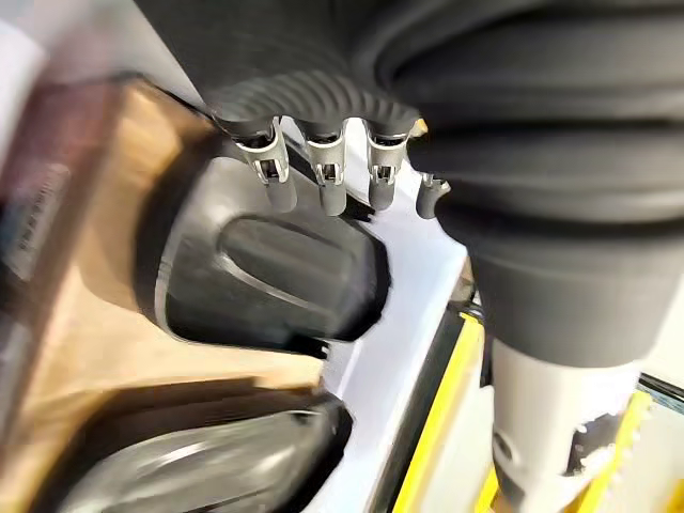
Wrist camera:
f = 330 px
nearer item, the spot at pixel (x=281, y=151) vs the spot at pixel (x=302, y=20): spot at pixel (x=302, y=20)
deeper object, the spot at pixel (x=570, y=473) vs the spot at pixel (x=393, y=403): spot at pixel (x=393, y=403)
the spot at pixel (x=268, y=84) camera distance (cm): 7.7
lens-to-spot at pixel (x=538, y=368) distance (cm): 6.4
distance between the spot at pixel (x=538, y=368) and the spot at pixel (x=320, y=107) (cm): 7.6
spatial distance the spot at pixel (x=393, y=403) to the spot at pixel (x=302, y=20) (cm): 36.9
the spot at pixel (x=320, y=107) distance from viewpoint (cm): 8.3
